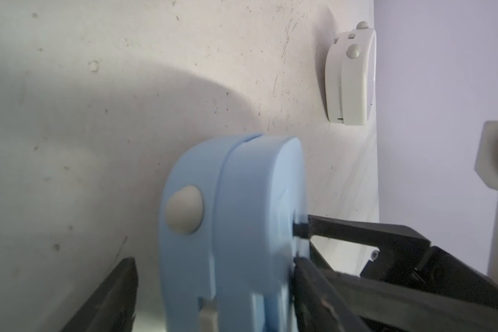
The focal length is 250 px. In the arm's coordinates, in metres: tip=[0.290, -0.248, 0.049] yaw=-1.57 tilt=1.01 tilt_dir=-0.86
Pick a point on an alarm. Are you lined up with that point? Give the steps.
Alarm: at (232, 219)
Spot straight below the gripper: (216, 272)
Error right in the image ≈ -0.015 m (measured in the arm's xy plane; from this camera angle, the point appears right of the landing spot)
Error up in the image ≈ 0.023 m
Image right, in the arm's axes = (cos(yaw), sin(yaw)) = (cos(-1.57), sin(-1.57)) = (0.001, -1.000)
Image up, in the arm's axes = (-sin(yaw), cos(yaw)) = (1.000, 0.001)
Move = error right × image right + error up × image up = -0.015 × (0.001, -1.000) + 0.023 × (1.000, 0.001) = (0.023, 0.015) m
Target = tip + move = (0.290, -0.248) + (0.023, 0.015) = (0.313, -0.233) m
Distance to move = √(0.023² + 0.015²) = 0.027 m
Lined up (within 0.02 m)? 0.027 ≥ 0.02, so no
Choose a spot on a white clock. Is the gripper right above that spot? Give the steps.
White clock: at (350, 79)
Spot straight below the gripper: (216, 272)
Error right in the image ≈ 0.200 m
Error up in the image ≈ 0.116 m
Image right, in the arm's axes = (cos(yaw), sin(yaw)) = (cos(-1.57), sin(-1.57)) = (0.001, -1.000)
Image up, in the arm's axes = (-sin(yaw), cos(yaw)) = (1.000, 0.001)
Move = error right × image right + error up × image up = 0.200 × (0.001, -1.000) + 0.116 × (1.000, 0.001) = (0.116, -0.200) m
Target = tip + move = (0.290, -0.248) + (0.116, -0.200) = (0.406, -0.448) m
Distance to move = √(0.116² + (-0.200)²) = 0.231 m
Lined up (within 0.02 m)? 0.231 ≥ 0.02, so no
